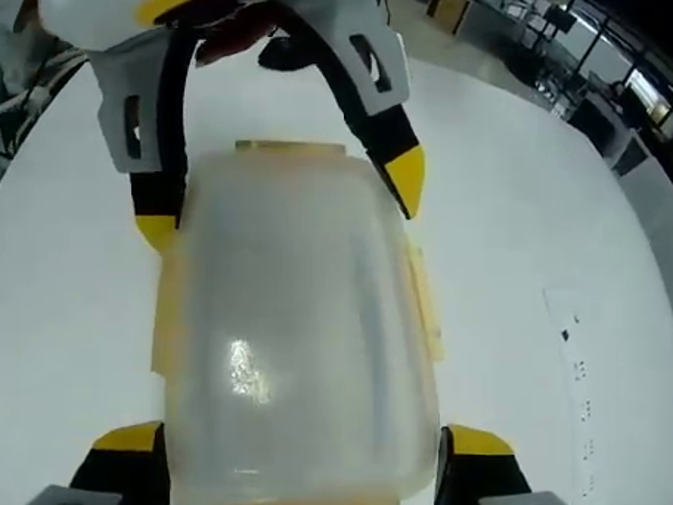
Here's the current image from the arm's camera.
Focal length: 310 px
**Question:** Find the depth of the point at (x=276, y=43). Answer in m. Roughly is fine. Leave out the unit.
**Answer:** 0.34

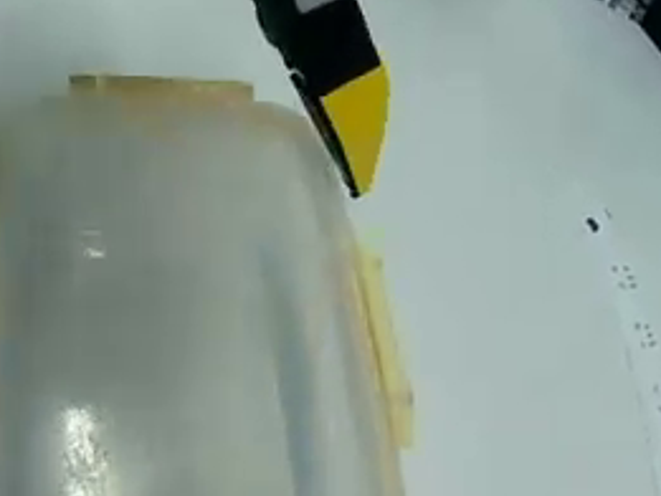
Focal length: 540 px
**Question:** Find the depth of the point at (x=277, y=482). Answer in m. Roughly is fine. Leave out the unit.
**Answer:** 0.17

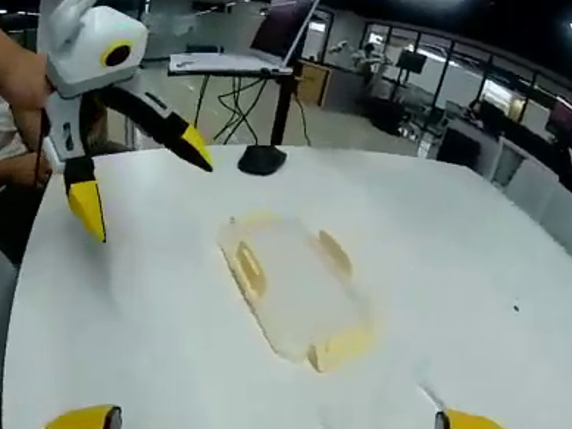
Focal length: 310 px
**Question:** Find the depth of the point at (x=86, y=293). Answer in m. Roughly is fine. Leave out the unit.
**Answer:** 0.23

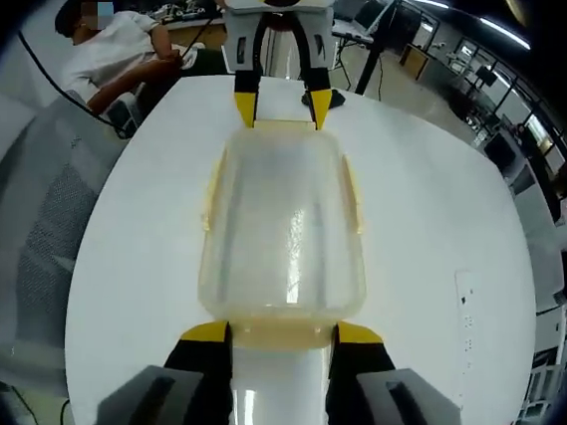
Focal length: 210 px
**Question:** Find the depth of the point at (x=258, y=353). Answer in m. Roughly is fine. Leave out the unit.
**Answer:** 0.17

